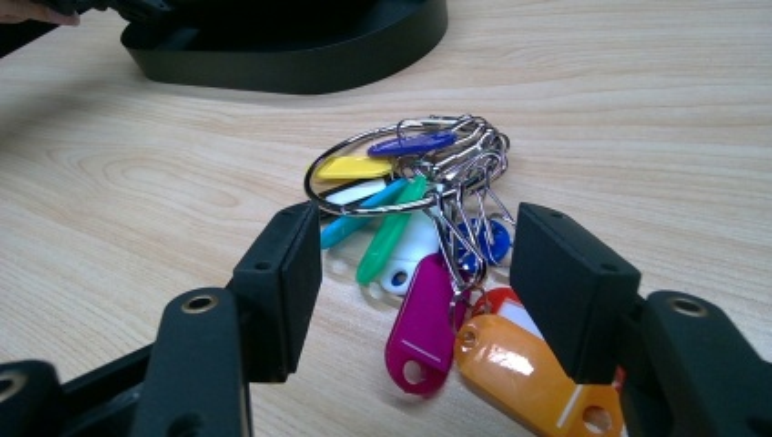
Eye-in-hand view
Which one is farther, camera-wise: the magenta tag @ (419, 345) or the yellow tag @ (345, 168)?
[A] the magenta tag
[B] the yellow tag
B
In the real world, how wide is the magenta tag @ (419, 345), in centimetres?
1.8 centimetres
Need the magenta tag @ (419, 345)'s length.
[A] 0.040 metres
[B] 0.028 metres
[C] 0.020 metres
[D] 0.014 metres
A
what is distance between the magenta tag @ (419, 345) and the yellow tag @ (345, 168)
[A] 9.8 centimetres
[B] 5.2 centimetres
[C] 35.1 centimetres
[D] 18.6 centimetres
A
